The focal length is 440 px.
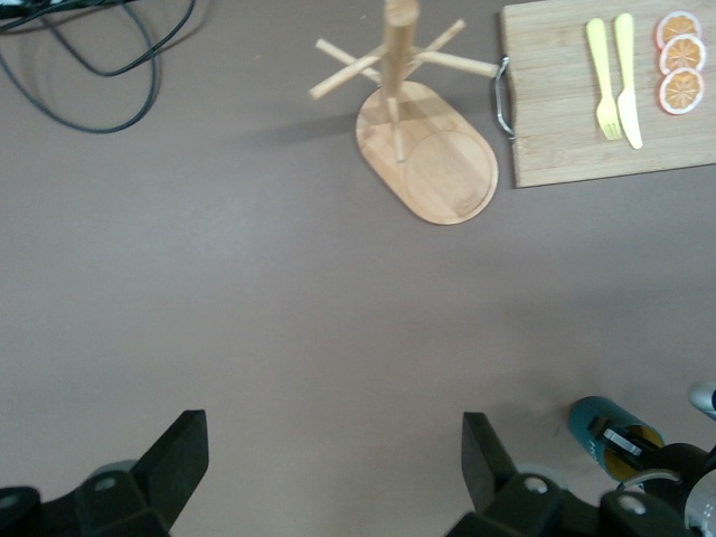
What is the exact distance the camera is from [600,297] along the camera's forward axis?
0.617 m

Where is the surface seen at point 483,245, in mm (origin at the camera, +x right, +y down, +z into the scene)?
(173, -39, 613)

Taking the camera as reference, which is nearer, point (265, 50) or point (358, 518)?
point (265, 50)

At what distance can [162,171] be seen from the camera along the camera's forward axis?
614mm

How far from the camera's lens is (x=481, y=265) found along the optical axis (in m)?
0.616

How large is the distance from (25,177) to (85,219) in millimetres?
104

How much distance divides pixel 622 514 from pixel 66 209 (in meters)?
0.731

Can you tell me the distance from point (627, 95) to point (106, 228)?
0.743m

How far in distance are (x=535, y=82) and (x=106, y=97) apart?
0.592m

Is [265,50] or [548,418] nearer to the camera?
[265,50]

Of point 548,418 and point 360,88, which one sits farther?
point 548,418

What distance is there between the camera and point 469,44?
588mm

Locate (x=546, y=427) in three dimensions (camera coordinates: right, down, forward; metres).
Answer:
(0.273, 0.228, 0.637)

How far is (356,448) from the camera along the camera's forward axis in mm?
646

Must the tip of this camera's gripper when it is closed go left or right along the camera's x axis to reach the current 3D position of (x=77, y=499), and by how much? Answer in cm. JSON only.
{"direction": "left", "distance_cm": 5.6}

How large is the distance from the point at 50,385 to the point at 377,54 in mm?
662

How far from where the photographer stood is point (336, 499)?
65.4cm

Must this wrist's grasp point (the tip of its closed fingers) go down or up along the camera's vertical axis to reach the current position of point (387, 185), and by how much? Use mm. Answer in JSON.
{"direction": "up", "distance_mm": 186}

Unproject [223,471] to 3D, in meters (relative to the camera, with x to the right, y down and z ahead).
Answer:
(-0.210, 0.301, 0.654)

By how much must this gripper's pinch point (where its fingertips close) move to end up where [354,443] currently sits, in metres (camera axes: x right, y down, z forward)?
(-0.001, 0.192, 0.481)

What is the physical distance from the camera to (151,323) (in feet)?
2.083

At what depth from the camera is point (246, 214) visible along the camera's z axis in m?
0.617

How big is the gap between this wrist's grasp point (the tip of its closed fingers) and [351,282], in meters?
0.461

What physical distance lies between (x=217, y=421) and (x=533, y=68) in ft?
2.192

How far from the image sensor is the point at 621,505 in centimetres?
9.5
